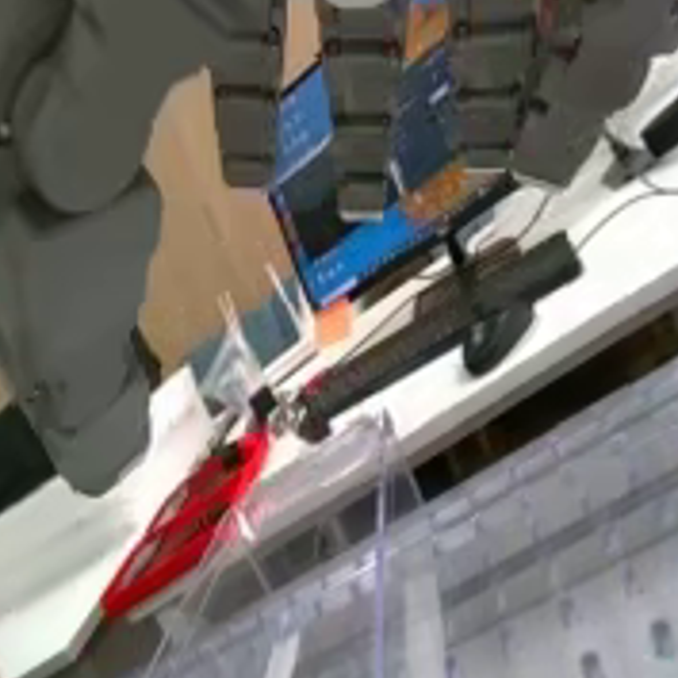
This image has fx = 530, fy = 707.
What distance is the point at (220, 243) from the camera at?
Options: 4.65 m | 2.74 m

2.74 m

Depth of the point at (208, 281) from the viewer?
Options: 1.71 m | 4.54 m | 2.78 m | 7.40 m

2.78 m

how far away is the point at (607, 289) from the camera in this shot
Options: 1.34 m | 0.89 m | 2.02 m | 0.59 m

0.59 m

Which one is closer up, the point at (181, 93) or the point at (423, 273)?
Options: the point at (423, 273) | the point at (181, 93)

the point at (423, 273)

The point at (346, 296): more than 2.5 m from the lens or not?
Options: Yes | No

No

